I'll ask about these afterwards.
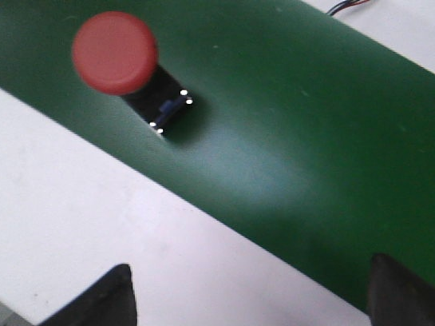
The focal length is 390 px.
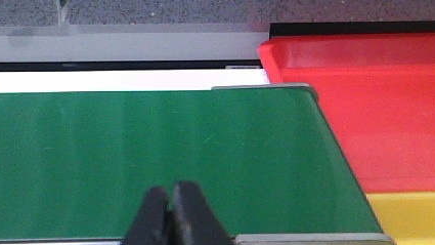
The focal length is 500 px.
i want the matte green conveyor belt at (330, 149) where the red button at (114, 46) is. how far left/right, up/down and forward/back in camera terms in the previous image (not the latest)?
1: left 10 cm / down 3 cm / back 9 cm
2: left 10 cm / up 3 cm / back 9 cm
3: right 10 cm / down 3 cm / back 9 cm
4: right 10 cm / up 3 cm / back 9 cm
2
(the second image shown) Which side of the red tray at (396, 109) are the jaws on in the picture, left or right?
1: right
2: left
2
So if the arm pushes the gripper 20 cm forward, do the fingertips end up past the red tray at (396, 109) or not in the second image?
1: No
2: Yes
1
